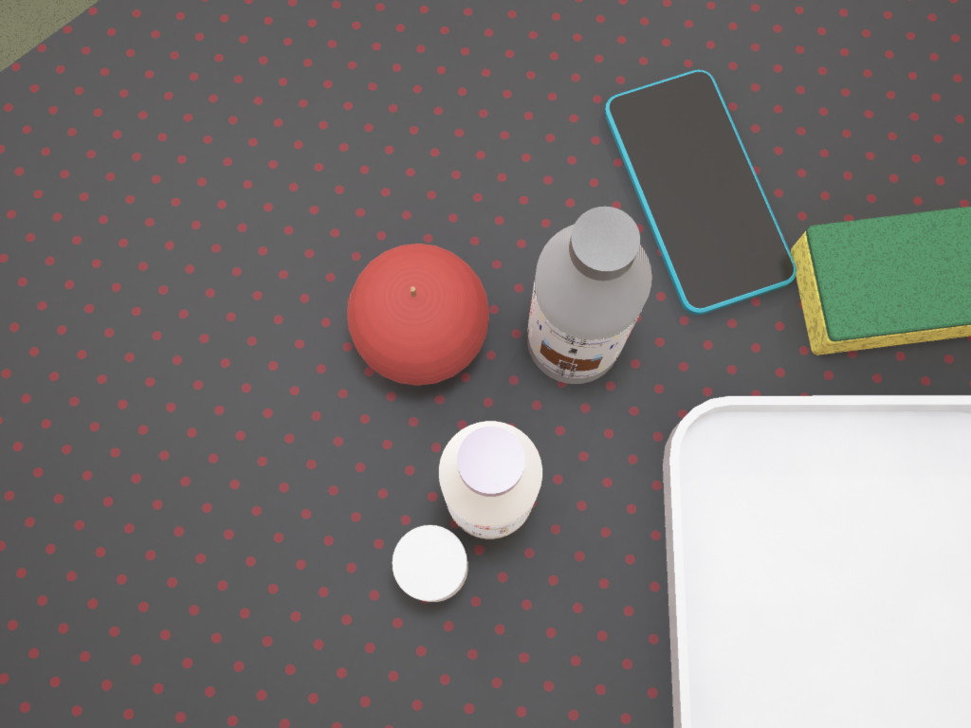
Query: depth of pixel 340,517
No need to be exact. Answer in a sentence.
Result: Pixel 340,517 is at a depth of 58 centimeters.
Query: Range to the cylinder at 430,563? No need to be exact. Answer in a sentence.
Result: Measured from the camera, the cylinder at 430,563 is 53 centimeters away.
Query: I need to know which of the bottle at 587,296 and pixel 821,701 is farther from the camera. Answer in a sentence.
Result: Comparing the bottle at 587,296 with pixel 821,701, the object at greater depth is pixel 821,701.
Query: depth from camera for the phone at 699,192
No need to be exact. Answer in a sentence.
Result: The distance between the lens and the phone at 699,192 is 62 centimeters.
